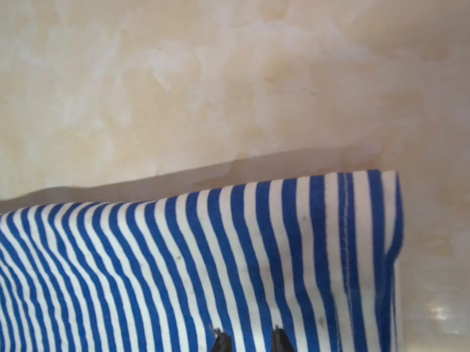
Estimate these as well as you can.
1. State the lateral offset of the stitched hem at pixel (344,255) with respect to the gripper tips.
0.034 m right.
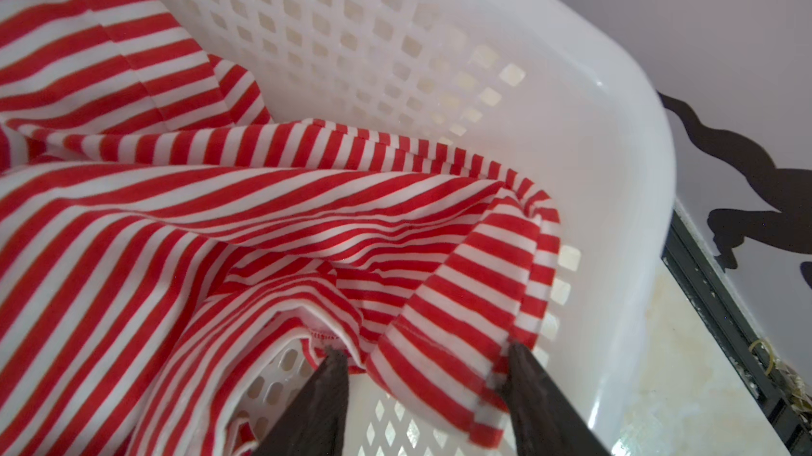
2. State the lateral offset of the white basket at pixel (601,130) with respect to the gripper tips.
0.050 m right.
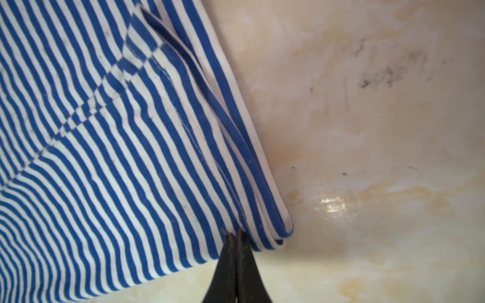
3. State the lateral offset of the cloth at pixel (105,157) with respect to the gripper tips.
0.079 m left.
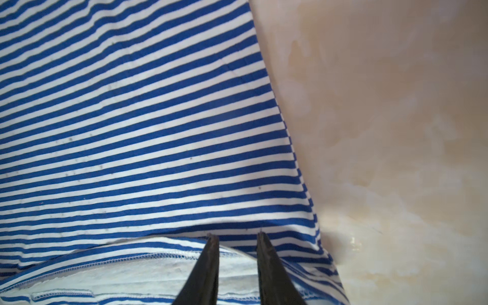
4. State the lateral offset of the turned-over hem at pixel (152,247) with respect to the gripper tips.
0.073 m left.
